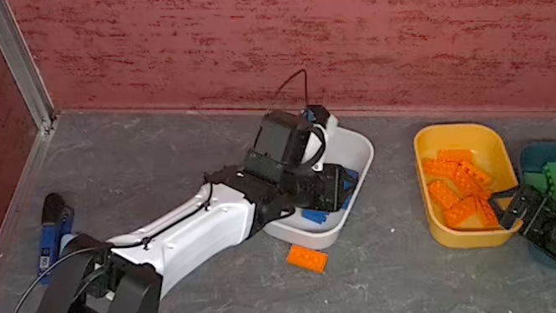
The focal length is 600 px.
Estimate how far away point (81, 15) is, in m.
1.095
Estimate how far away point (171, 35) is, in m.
1.120
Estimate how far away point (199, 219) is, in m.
0.614
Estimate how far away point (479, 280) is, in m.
1.006
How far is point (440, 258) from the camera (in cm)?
103.0
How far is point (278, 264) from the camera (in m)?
1.022
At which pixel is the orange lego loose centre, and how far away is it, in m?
(462, 173), 1.120 m
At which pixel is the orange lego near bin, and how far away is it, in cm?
(464, 158), 115.2 cm
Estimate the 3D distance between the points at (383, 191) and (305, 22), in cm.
34.0
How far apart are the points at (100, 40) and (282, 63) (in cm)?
34.4
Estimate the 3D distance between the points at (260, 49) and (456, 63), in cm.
38.0
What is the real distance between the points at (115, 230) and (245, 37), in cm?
41.9
